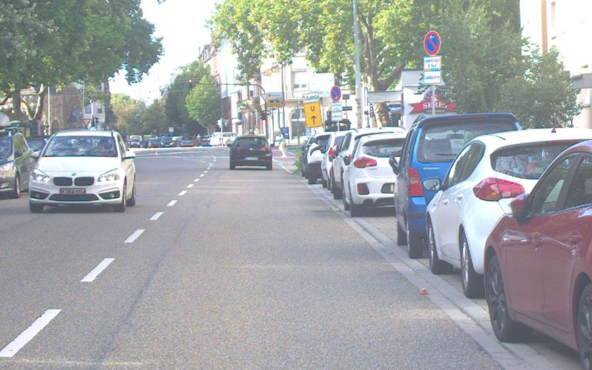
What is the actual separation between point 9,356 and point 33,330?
4.67 ft

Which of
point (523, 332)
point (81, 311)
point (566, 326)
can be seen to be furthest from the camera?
point (81, 311)

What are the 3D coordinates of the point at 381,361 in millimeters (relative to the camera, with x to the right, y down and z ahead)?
(574, 1183, 11531)

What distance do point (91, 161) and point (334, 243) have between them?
10.4 m

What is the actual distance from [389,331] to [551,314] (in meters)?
2.40

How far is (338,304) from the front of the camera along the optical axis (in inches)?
598

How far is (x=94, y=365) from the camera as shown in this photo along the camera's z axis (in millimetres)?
11379

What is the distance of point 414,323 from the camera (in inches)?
539

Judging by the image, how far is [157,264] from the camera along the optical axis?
19671 millimetres

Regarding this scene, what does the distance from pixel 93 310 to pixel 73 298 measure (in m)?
1.03

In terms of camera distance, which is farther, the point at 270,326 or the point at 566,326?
the point at 270,326

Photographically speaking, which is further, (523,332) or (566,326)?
(523,332)

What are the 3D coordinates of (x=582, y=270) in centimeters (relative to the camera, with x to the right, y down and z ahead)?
(156, 47, 935)

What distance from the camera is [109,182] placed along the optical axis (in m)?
32.1

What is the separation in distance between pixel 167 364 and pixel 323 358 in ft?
3.45

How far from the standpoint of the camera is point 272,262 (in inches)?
788

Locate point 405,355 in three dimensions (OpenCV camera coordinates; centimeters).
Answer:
(75, 117, 1181)

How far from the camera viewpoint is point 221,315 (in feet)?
47.5

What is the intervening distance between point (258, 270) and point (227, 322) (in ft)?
16.0

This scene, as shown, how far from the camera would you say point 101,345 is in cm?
1241

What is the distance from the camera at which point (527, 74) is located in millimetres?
64389

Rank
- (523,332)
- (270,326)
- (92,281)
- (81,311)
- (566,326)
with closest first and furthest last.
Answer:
(566,326), (523,332), (270,326), (81,311), (92,281)

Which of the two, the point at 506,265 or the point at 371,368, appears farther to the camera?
the point at 506,265
